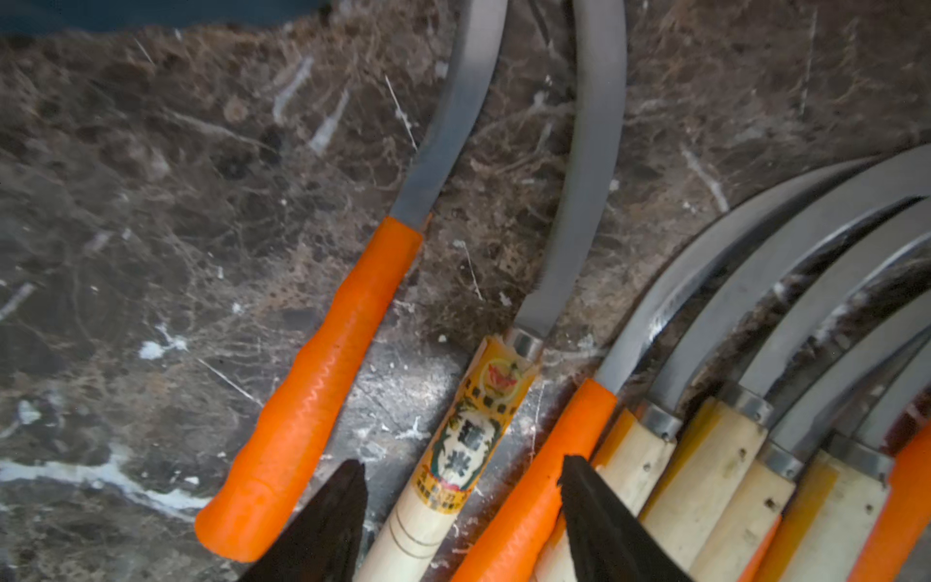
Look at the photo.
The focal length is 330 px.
> Tell me whether the jaws would still fall short of the orange sickle handle at (x=240, y=522) once pushed 0.84 inches along their axis.
Options: Yes | No
No
> Before approaching the orange sickle handle at (x=240, y=522), how far must I move horizontally and vertically to be lined up?
Options: left 3.4 inches / down 1.7 inches | left 3.4 inches / up 1.7 inches | right 3.4 inches / down 1.7 inches | right 3.4 inches / up 1.7 inches
left 3.4 inches / down 1.7 inches
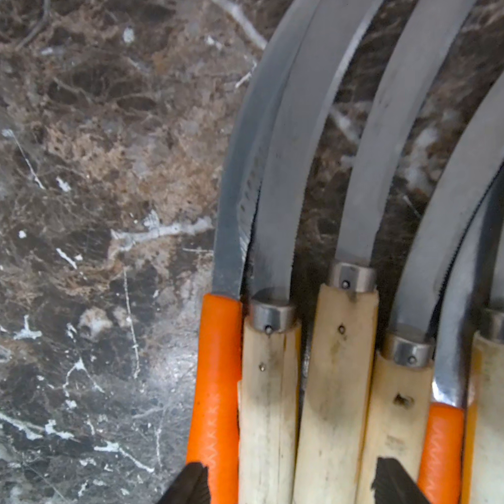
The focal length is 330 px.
> Tell me whether the jaws would still fall short of the wooden handle at (x=345, y=325) once pushed 2 inches along their axis.
Options: No | Yes
No
> Before approaching the wooden handle at (x=345, y=325), how far must I move horizontally and vertically to be lined up?
Options: right 0.6 inches / up 1.2 inches | right 0.6 inches / down 1.2 inches
right 0.6 inches / up 1.2 inches
